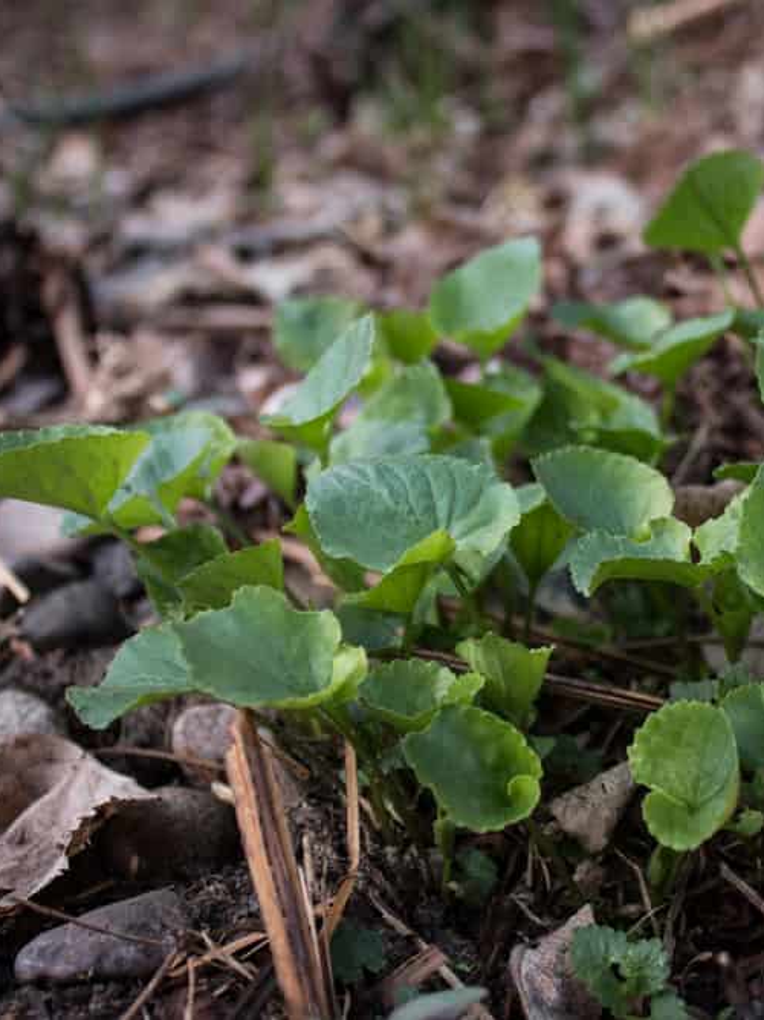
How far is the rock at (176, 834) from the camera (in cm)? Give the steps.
Edges: (96, 834), (239, 834)
Actual span ≈ 3.0 cm
Apparent span = 239 - 96 = 143 px
Focal length ≈ 2530 px
Distance from the camera = focal length × actual span / apparent span = 2530 × 3.0 / 143 = 53.1 cm
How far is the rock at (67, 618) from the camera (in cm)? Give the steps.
Edges: (19, 628), (124, 607)
Actual span ≈ 2.6 cm
Apparent span = √((124 - 19)² + (628 - 607)²) = 107 px
Distance from the camera = focal length × actual span / apparent span = 2530 × 2.6 / 107 = 61.5 cm
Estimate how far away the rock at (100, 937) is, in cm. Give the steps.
Edges: (14, 974), (188, 921)
Actual span ≈ 3.6 cm
Apparent span = √((188 - 14)² + (974 - 921)²) = 182 px
Distance from the camera = focal length × actual span / apparent span = 2530 × 3.6 / 182 = 50.0 cm
